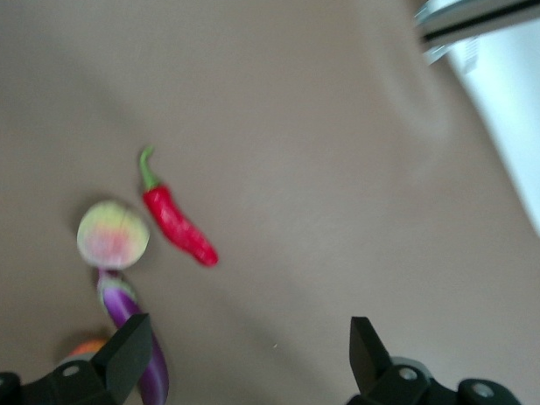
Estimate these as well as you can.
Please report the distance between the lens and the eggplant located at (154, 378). Roughly 45.1 centimetres from the viewpoint.
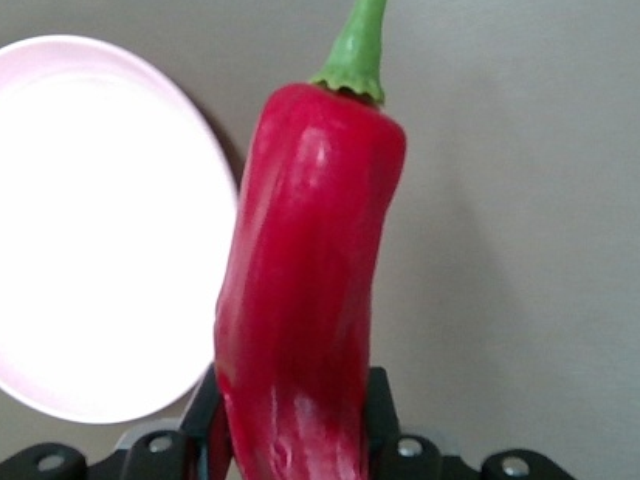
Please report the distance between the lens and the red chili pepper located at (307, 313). Roughly 12.0 centimetres from the viewpoint.
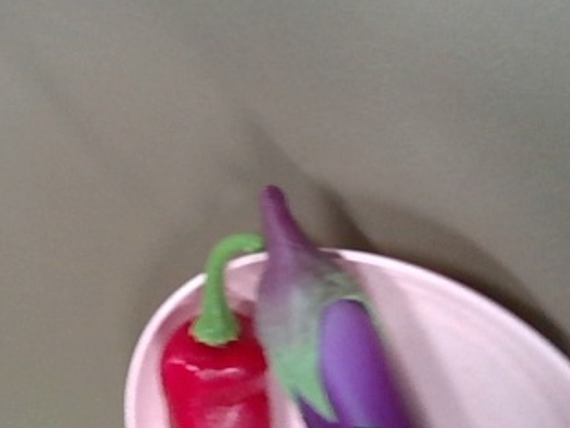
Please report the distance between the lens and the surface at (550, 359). Roughly 22.8 centimetres from the viewpoint.
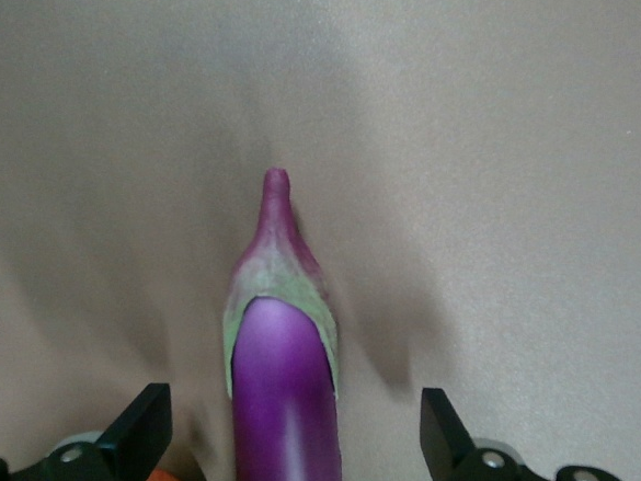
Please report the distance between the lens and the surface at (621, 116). Roughly 14.2 centimetres from the viewpoint.
